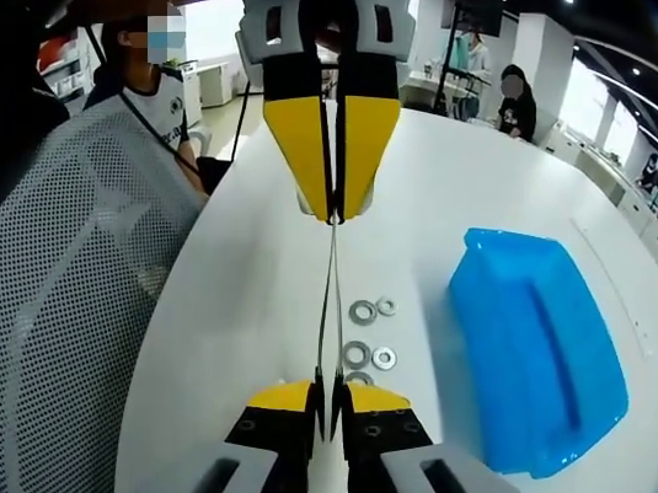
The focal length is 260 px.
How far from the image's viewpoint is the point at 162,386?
120 millimetres

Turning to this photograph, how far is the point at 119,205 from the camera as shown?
16.6 centimetres

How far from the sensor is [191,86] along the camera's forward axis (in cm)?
249.2

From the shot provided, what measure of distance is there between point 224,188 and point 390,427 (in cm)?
28.3

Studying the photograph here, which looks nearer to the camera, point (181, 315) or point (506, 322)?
point (506, 322)

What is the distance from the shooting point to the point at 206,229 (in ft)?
0.744

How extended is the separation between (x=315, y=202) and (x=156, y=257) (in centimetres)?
19.1

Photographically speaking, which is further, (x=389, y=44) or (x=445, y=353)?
(x=445, y=353)

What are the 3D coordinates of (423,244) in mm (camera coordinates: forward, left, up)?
(228, -87, 3)

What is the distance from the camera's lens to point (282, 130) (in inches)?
3.23

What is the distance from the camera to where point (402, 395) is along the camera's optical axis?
0.131 m

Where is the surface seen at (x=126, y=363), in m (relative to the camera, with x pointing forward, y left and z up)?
(0.152, 0.173, -0.094)

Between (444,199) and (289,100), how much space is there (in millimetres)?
261

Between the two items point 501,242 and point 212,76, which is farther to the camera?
point 212,76

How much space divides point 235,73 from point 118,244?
4.706 metres

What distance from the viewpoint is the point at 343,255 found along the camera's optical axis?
8.34 inches

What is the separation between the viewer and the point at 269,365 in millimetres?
141

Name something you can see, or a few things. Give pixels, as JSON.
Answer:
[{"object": "tweezers", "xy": [324, 320]}, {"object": "grey mesh chair", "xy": [73, 311]}]
